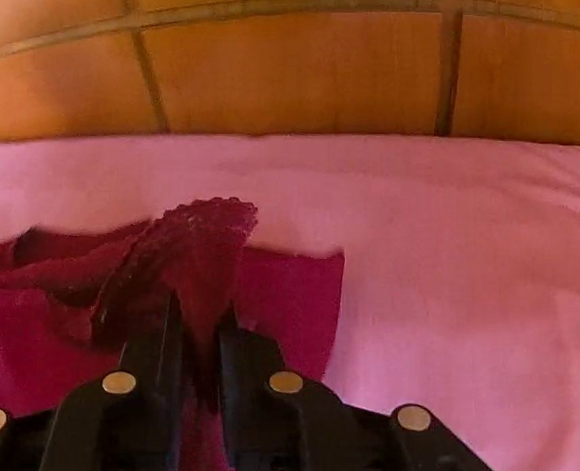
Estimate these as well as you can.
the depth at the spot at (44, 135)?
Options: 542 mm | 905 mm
542 mm
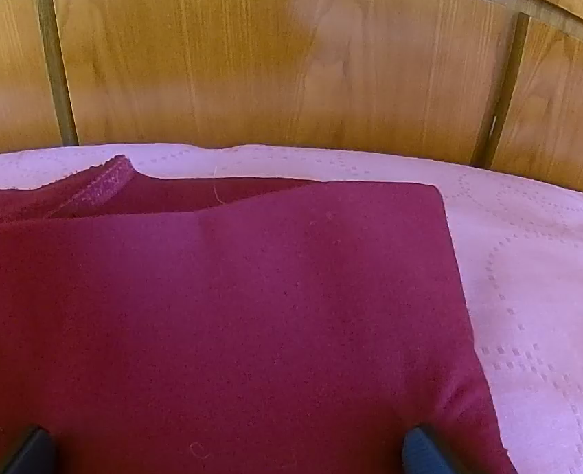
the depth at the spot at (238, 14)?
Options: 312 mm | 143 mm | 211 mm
312 mm
